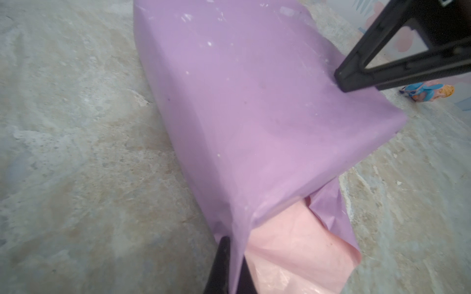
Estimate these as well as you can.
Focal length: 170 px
Own-frame vertical gripper shift toward the lilac paper seen at 267,131: up
the lilac paper seen at 267,131 horizontal side vs hand: right
the lilac paper seen at 267,131 range from camera (millimetres): 74
